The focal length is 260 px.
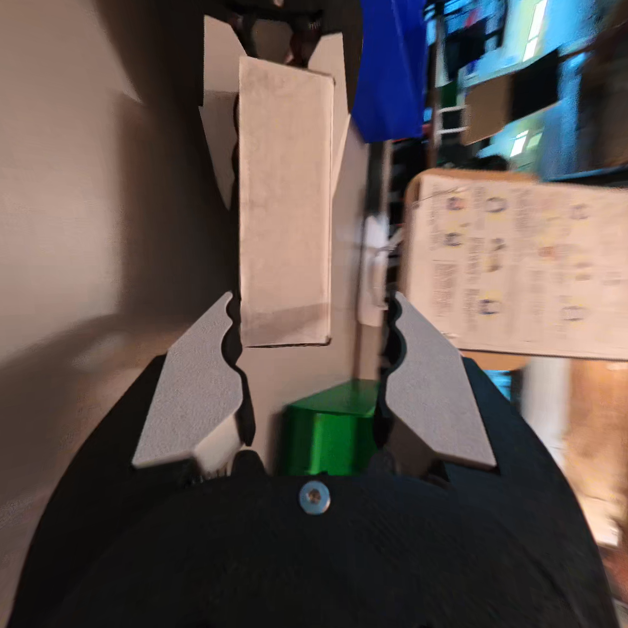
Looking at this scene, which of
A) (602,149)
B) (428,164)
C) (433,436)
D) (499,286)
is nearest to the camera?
(433,436)

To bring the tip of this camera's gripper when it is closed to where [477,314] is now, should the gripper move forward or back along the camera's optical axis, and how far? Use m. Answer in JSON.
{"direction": "forward", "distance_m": 0.300}

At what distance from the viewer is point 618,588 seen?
339.3 cm

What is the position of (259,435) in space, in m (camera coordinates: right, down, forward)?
(-0.058, 0.128, 0.278)

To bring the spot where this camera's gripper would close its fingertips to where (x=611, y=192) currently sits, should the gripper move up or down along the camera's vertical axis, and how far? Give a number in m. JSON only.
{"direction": "up", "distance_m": 0.200}

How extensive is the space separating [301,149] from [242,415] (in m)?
0.139

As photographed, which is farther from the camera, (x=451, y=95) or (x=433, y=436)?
(x=451, y=95)

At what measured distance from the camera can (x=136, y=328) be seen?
166 millimetres

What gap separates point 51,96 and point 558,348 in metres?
0.659

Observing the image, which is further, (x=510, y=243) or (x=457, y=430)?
(x=510, y=243)

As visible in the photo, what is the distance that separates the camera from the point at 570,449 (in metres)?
4.637

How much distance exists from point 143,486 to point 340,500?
41 mm

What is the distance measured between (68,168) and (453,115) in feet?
7.359

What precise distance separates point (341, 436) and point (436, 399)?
454 mm

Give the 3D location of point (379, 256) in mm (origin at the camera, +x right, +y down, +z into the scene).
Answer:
(154, -133, 616)

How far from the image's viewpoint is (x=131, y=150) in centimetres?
15.9

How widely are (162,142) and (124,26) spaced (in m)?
0.059

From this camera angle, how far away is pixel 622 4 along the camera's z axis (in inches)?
167.70

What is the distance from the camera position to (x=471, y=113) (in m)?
1.645

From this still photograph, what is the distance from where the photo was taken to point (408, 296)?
17.34 inches

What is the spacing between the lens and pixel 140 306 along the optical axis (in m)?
0.167

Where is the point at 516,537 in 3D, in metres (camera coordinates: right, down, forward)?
(0.037, 0.041, 0.048)

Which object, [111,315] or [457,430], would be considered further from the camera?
[111,315]

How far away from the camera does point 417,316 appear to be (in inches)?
4.25

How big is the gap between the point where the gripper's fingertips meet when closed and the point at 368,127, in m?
0.455

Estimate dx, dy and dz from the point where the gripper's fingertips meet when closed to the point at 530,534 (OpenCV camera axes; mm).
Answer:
(40, 55, -104)

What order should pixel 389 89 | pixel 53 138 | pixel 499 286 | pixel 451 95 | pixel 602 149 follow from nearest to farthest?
pixel 53 138 < pixel 389 89 < pixel 499 286 < pixel 451 95 < pixel 602 149
